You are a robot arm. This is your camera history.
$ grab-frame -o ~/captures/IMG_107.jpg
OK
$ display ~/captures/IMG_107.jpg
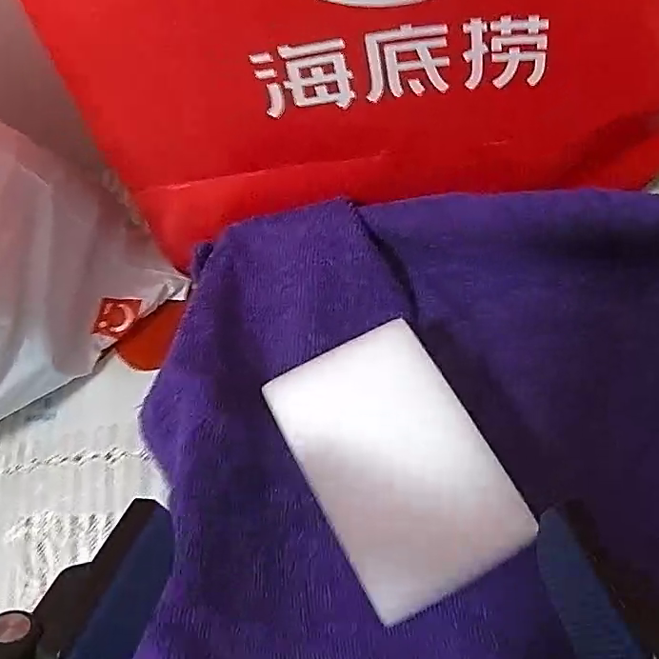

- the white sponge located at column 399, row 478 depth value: 6.2 in
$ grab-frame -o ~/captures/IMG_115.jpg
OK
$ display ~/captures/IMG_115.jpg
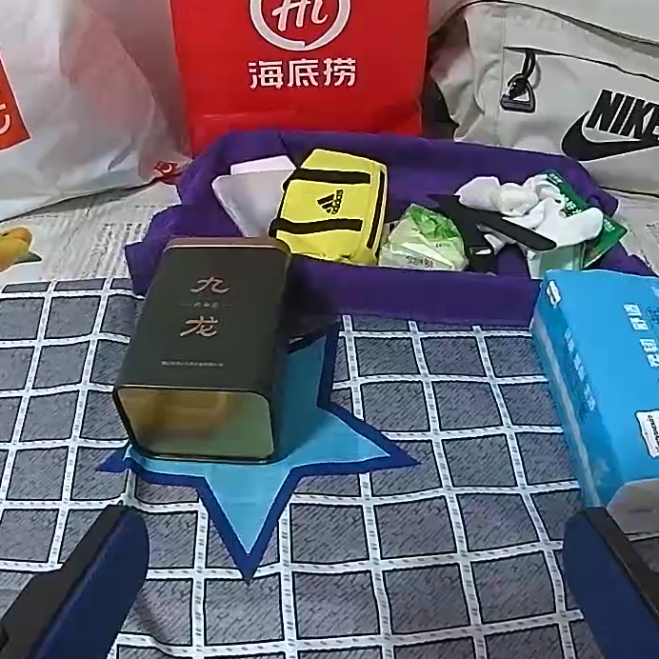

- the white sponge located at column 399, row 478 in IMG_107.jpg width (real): 1.9 in
